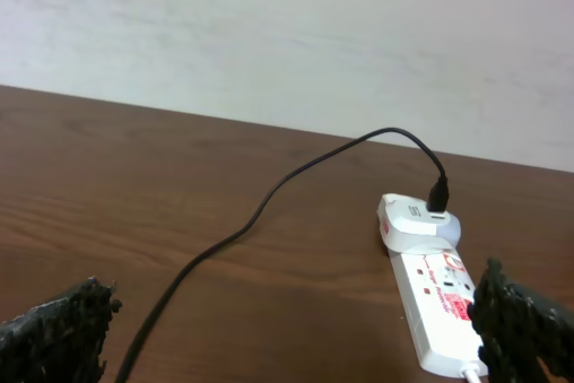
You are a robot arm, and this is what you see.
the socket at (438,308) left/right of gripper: right
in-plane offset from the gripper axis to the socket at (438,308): right by 12.2 centimetres, down by 14.2 centimetres
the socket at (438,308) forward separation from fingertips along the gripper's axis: 14.7 centimetres
